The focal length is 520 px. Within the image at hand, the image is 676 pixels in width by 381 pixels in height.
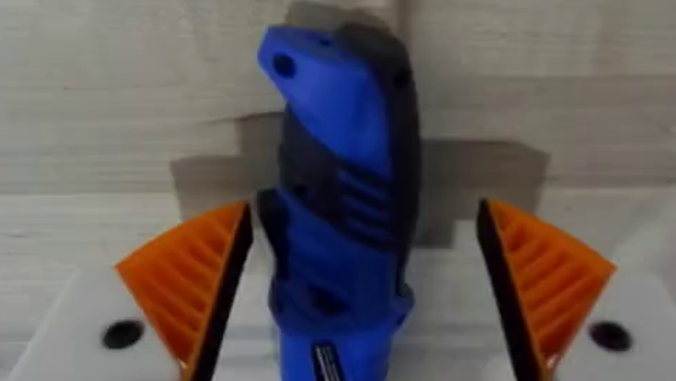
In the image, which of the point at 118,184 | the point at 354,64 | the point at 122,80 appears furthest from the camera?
the point at 118,184

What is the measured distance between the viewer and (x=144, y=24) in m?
0.19

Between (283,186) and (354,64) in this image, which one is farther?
(283,186)

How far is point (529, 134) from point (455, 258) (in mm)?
65

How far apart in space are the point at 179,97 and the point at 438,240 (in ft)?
0.40

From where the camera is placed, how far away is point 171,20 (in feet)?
0.61

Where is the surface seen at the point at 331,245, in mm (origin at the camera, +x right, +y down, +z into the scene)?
(-2, 19, 181)

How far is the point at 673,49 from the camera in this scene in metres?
0.18

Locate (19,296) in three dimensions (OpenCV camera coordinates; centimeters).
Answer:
(-15.2, 5.1, 25.2)

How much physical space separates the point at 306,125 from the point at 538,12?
91mm

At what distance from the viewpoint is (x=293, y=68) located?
0.19 metres

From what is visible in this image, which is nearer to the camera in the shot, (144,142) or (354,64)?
(354,64)

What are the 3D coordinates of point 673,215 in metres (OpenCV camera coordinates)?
(0.145, 0.011, 0.218)

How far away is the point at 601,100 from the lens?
0.20 metres

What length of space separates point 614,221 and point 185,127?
0.604ft

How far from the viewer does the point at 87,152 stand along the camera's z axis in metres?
0.21

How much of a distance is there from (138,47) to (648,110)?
0.19 meters

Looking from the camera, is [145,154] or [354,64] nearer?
[354,64]

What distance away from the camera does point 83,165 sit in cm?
21.6

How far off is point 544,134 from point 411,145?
6.1 centimetres

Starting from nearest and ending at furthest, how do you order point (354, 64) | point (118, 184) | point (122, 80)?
point (354, 64) < point (122, 80) < point (118, 184)

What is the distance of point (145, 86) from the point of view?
198 mm

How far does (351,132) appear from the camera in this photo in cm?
16.6
